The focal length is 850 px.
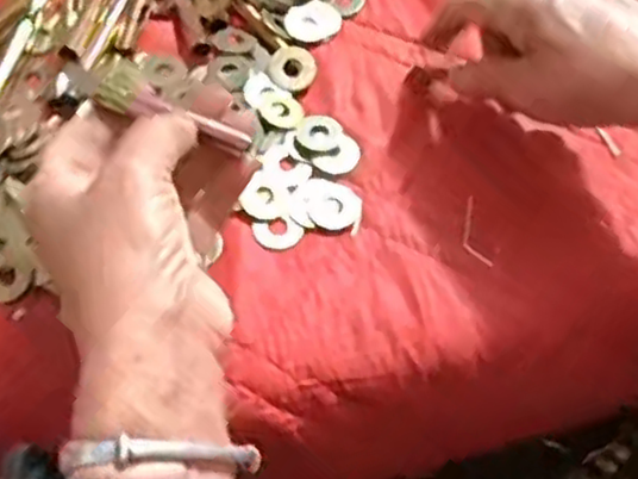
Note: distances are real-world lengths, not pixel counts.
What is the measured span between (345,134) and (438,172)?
0.052 metres

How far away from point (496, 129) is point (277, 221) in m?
0.125

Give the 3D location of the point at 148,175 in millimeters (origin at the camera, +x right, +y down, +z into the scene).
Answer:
(-60, -23, 302)

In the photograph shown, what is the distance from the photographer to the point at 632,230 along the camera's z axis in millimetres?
421

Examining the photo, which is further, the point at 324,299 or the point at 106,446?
the point at 324,299

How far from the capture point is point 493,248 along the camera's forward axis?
16.28 inches

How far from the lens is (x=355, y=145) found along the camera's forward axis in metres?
0.441

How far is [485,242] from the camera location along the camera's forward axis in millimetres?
414

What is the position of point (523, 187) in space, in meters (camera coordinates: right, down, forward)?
(0.104, -0.026, 0.428)

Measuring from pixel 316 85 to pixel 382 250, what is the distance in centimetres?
10.3

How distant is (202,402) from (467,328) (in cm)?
14.9

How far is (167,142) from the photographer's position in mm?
322

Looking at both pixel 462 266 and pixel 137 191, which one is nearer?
pixel 137 191

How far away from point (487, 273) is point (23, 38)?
0.284 m

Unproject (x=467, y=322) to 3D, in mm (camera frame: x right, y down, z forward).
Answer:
(69, 39, 393)

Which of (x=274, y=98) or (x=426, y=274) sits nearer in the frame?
(x=426, y=274)

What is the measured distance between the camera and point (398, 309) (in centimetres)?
39.6

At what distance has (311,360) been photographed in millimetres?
385

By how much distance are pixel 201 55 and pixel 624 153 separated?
0.763 feet

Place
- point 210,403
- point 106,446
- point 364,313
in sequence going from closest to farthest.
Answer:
point 106,446, point 210,403, point 364,313

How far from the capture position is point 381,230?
41.9 cm

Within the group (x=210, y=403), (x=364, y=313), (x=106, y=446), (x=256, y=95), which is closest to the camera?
(x=106, y=446)

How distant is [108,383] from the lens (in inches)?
10.63
